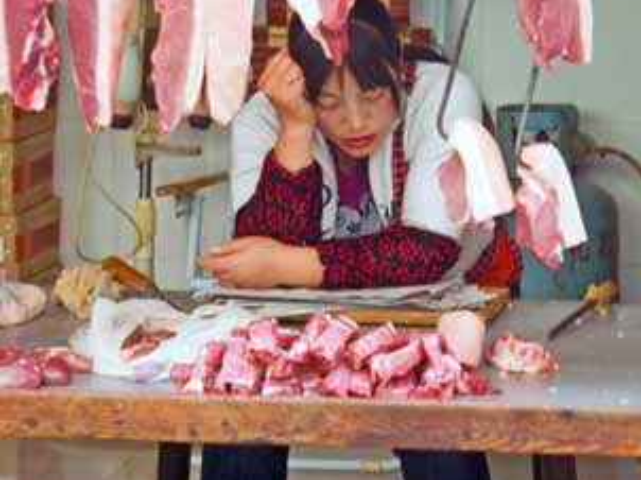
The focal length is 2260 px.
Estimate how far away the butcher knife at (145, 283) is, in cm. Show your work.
Edge pixels: (100, 262), (190, 309)
Real span across the line of sight ≈ 19.0 cm
Span in pixels = √((190 - 100)² + (309 - 262)²) = 102 px
Distance from the camera = focal length × real span / span in pixels = 2260 × 19.0 / 102 = 421.0 cm
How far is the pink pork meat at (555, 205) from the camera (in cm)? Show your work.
Edge pixels: (527, 144), (557, 268)
Real span across the line of sight ≈ 19.1 cm
Span in pixels = √((557 - 527)² + (268 - 144)²) = 128 px
Distance from the camera = focal length × real span / span in pixels = 2260 × 19.1 / 128 = 337.2 cm
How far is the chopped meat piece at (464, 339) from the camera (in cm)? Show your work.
Edge pixels: (467, 310), (467, 367)
Real span across the line of sight ≈ 8.8 cm
Span in pixels = 367 - 310 = 57 px
Distance from the camera = focal length × real span / span in pixels = 2260 × 8.8 / 57 = 348.9 cm
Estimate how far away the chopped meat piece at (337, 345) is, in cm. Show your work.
Edge pixels: (351, 319), (320, 366)
Real span across the line of sight ≈ 8.2 cm
Span in pixels = √((351 - 320)² + (366 - 319)²) = 56 px
Distance from the camera = focal length × real span / span in pixels = 2260 × 8.2 / 56 = 330.9 cm
